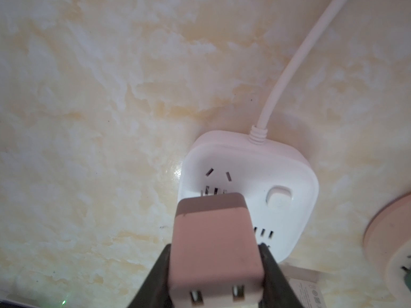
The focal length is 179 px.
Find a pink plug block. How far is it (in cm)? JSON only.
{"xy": [210, 242], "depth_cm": 8.2}
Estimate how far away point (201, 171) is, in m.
0.125
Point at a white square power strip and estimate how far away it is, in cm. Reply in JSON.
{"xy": [279, 170], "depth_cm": 11.7}
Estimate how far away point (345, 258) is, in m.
0.177
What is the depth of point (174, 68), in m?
0.129
